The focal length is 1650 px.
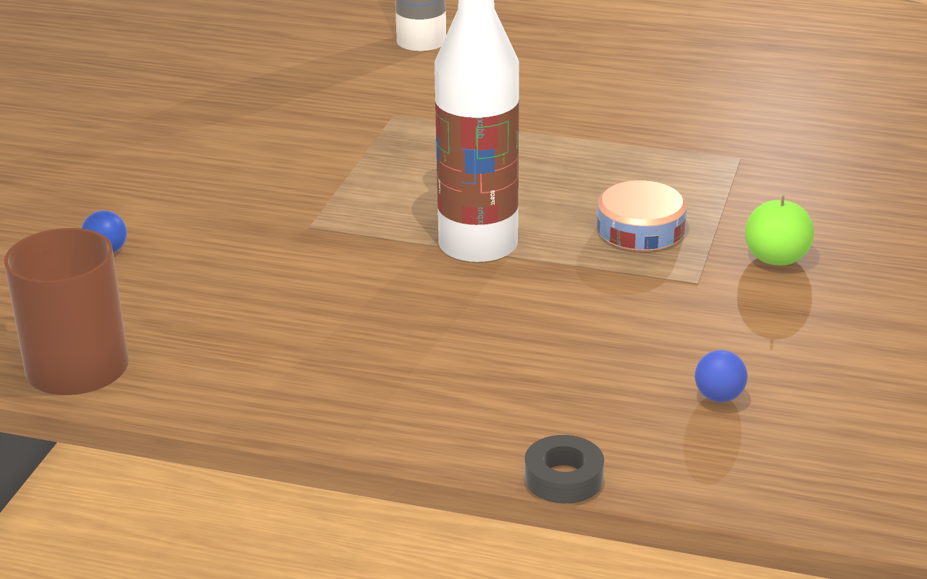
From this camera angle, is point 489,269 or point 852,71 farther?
point 852,71

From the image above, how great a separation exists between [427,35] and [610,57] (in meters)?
0.218

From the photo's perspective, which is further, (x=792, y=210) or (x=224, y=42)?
(x=224, y=42)

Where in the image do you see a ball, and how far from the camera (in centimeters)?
[720, 375], 133.2 centimeters

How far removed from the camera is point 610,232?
1.561m

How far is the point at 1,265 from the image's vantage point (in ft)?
5.110

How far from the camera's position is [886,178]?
168.2 centimetres

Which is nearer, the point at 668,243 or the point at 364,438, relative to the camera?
the point at 364,438

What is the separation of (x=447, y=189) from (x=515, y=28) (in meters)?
0.550

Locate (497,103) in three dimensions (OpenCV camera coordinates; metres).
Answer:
(0.030, -0.165, 1.467)

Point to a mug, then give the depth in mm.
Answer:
[67, 311], 1336 mm

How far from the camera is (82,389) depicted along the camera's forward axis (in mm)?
1378

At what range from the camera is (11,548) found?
7.905ft

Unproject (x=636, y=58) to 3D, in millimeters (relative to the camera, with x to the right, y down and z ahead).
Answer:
(202, -270, 1938)

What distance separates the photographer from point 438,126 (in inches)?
59.07

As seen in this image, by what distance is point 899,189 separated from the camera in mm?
1662

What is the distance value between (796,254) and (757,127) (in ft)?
1.003

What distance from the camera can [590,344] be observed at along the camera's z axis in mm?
1433

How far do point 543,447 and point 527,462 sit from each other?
2.3 centimetres
